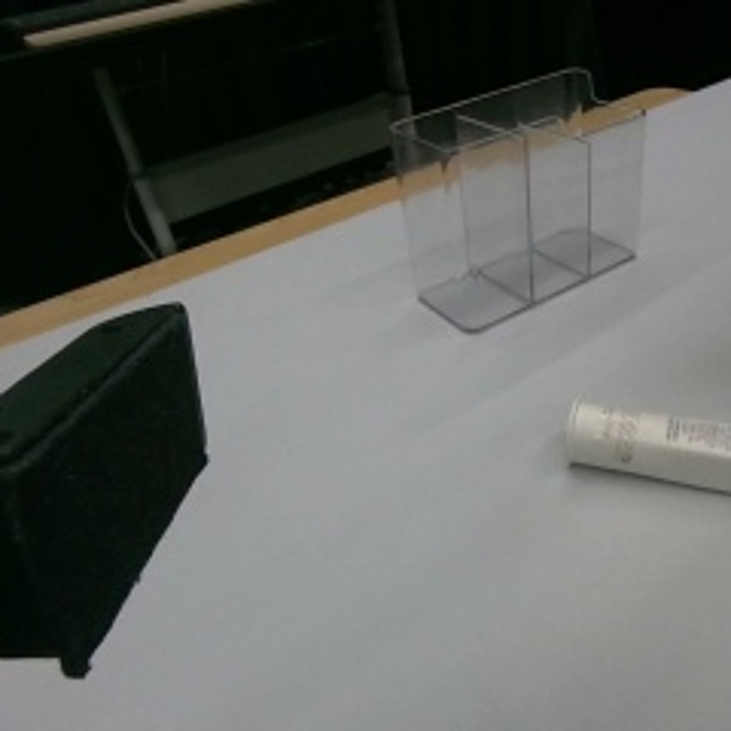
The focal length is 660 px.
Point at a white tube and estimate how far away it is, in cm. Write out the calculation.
Position in the image: (680, 449)
Opposite edges: (683, 481), (694, 421)
Size in pixels = √((694 − 683)² + (481 − 421)²) = 61 px
Real size ≈ 2.3 cm
Distance from the camera = focal length × real size ÷ size in pixels = 660 × 2.3 ÷ 61 = 24.9 cm
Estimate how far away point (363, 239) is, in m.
0.478
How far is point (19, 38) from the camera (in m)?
1.180
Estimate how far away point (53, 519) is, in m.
0.065
